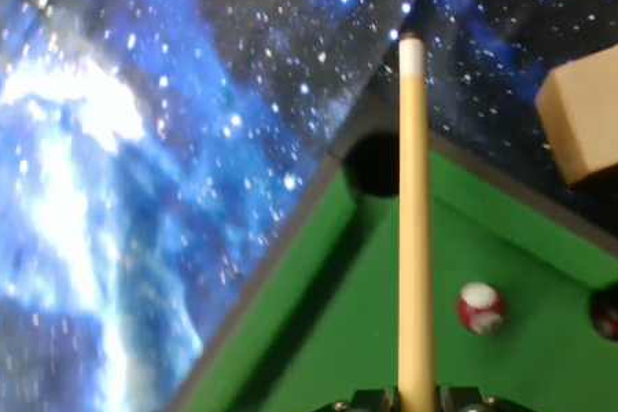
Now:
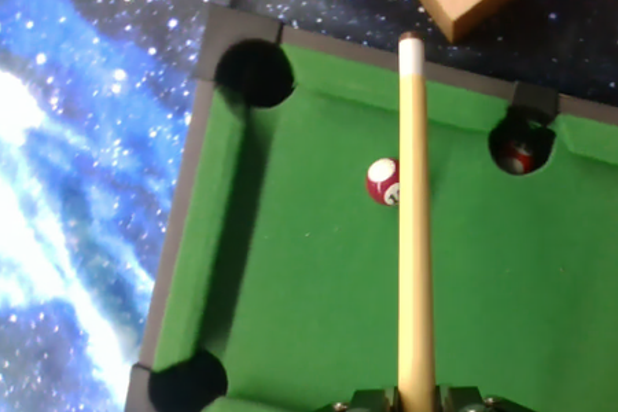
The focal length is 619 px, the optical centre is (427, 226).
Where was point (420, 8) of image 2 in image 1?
[546, 145]
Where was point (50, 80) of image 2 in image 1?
[164, 103]
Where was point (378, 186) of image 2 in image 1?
[469, 309]
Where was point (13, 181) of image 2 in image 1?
[91, 189]
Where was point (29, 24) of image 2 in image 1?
[164, 47]
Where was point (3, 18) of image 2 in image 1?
[141, 35]
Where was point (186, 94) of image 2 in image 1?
[294, 157]
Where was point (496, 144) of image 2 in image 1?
[595, 303]
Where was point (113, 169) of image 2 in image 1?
[195, 206]
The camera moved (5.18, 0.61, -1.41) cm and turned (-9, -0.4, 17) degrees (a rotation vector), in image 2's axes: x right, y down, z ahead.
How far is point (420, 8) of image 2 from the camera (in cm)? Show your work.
In image 1: (546, 145)
Lens distortion: small
With the camera's turn undone = (546, 145) rotated by (9, 0.4, -17) degrees = (510, 11)
Disparity in x = 510 - 420 = 90 px
Pixels from centre = 510 - 427 = 83 px
Depth = (focal length * move right - pixels from centre * move ahead) / disparity = (619 * 5.18 - 83 * (-1.41)) / 90 = (3206.42 - (-117.03)) / 90 = 3323.45 / 90 = 36.9 cm
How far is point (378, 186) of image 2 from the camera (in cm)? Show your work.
In image 1: (469, 309)
Lens distortion: small
With the camera's turn undone = (469, 309) rotated by (9, 0.4, -17) degrees = (481, 196)
Disparity in x = 481 - 378 = 103 px
Pixels from centre = 481 - 427 = 54 px
Depth = (focal length * move right - pixels from centre * move ahead) / disparity = (619 * 5.18 - 54 * (-1.41)) / 103 = (3206.42 - (-76.14)) / 103 = 3282.56 / 103 = 31.9 cm
